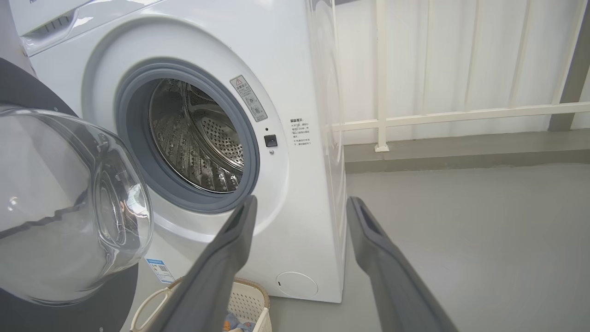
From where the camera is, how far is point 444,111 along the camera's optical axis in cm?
107.9

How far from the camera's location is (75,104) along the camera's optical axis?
450 millimetres

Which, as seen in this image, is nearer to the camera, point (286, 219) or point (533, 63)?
point (286, 219)

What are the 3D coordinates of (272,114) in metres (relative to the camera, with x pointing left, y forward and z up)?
(0.036, 0.386, 0.090)

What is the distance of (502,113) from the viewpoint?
97.4 centimetres

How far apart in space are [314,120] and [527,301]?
645mm

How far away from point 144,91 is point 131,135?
0.10 metres

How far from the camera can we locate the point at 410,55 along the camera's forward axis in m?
1.00

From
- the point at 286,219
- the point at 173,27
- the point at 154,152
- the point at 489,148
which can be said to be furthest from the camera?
the point at 489,148

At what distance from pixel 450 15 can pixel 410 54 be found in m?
0.20

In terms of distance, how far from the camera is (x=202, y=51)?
362 mm

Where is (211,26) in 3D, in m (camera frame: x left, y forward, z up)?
(0.122, 0.329, 0.210)

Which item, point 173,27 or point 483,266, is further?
point 483,266

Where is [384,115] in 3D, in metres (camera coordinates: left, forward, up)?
(-0.440, 1.080, 0.251)

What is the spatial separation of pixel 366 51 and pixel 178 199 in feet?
3.21

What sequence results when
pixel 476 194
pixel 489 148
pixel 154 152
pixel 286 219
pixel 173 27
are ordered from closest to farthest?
pixel 173 27 < pixel 286 219 < pixel 154 152 < pixel 476 194 < pixel 489 148

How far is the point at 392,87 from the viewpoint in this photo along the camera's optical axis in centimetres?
108.5

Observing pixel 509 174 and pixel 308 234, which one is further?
pixel 509 174

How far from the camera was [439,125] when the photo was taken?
1179mm

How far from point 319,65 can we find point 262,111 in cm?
12.0

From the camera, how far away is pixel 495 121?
1101 millimetres

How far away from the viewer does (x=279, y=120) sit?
1.262 ft

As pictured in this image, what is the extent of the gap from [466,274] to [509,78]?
0.91 meters
